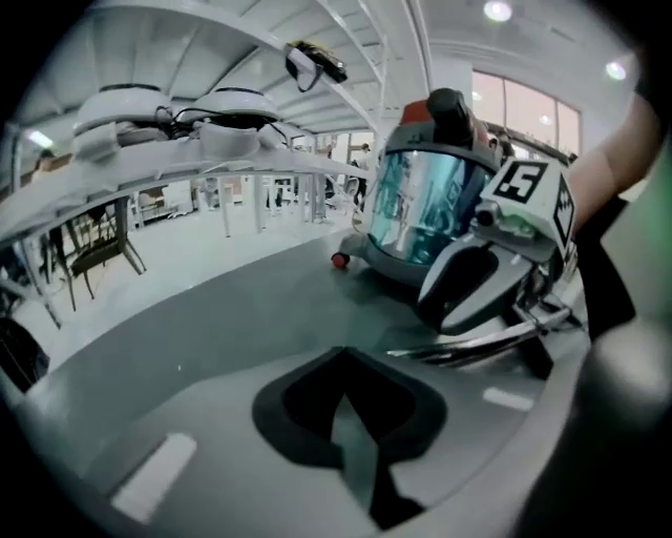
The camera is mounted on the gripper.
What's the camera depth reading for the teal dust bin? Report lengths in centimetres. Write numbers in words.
twenty-six centimetres

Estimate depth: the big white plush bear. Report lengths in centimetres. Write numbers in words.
not found

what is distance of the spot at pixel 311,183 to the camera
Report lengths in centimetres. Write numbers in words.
one hundred forty centimetres

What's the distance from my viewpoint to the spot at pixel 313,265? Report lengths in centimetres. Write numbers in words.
forty-seven centimetres

